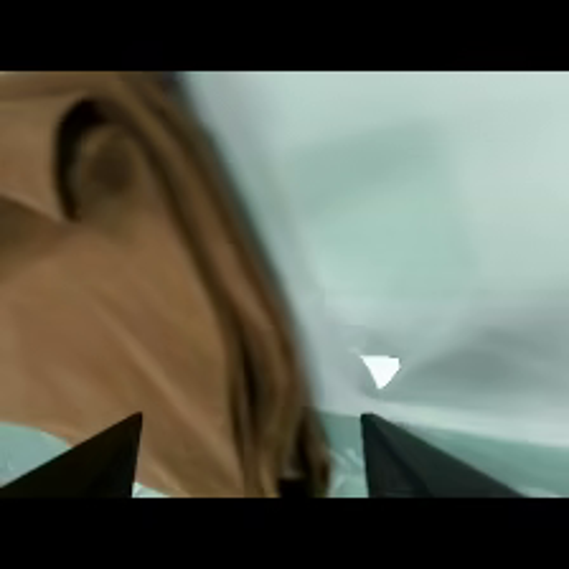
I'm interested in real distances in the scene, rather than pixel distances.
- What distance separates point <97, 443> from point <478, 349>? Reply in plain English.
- Best guess: 10.8 cm.
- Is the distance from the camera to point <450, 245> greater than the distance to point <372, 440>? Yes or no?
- No
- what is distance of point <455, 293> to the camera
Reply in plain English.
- It's roughly 15.2 cm from the lens.
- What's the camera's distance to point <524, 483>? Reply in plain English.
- Point <524, 483> sits about 17.5 cm away.
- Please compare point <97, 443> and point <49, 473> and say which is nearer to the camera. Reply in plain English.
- Closer: point <49, 473>
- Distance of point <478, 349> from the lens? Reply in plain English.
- 15.8 cm.
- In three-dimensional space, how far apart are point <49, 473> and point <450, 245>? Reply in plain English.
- Around 11.3 cm.
